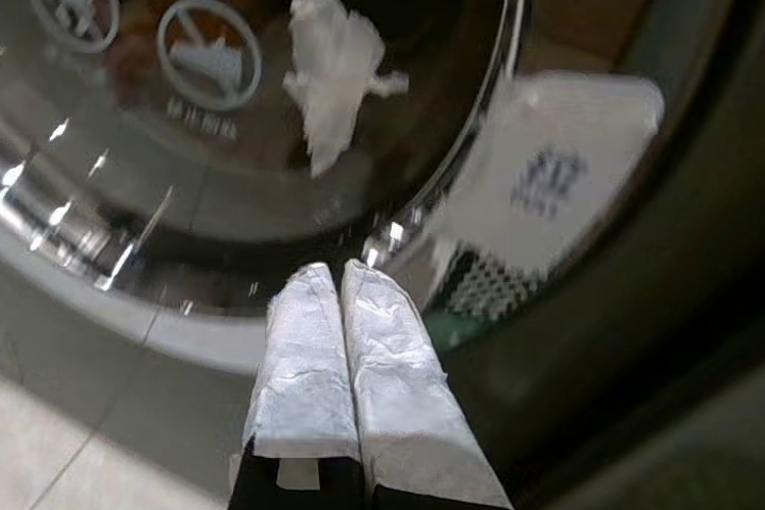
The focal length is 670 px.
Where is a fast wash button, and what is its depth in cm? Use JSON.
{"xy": [211, 64], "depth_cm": 32.2}
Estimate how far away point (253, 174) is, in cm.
36.7
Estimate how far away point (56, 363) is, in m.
0.624
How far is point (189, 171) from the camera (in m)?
0.385
